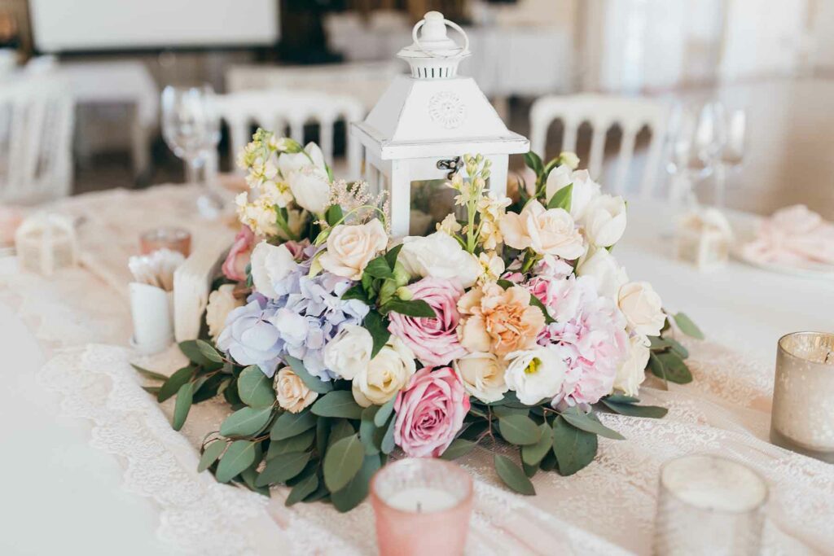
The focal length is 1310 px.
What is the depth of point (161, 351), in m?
1.47
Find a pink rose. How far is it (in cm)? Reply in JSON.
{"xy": [429, 413], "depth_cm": 118.7}
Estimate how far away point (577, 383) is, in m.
1.23
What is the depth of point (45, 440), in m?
1.25
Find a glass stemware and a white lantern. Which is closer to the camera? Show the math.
Glass stemware: pixel (194, 137), depth ~ 208.8 cm
White lantern: pixel (431, 127), depth ~ 128.6 cm
Depths: 128.6 < 208.8
Closer to the camera: white lantern
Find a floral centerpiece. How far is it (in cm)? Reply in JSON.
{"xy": [419, 330], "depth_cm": 119.5}
